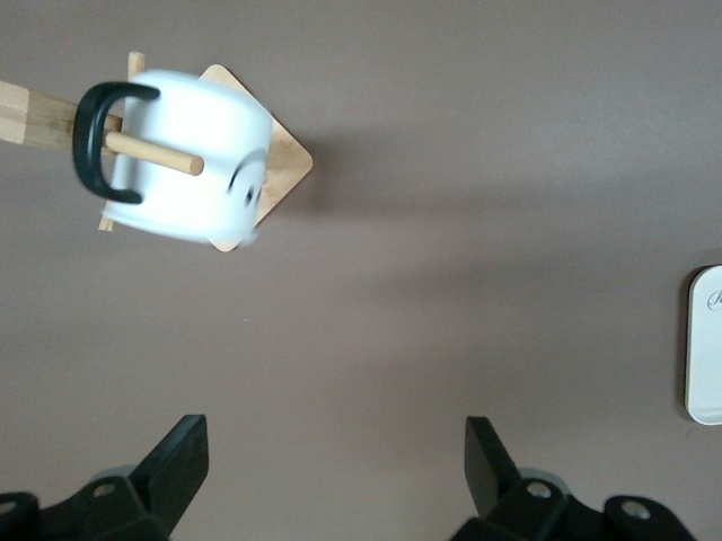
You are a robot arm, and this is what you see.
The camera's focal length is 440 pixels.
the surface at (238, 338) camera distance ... 22.3 in
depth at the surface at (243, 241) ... 21.4 in
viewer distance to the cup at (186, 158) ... 8.0 in
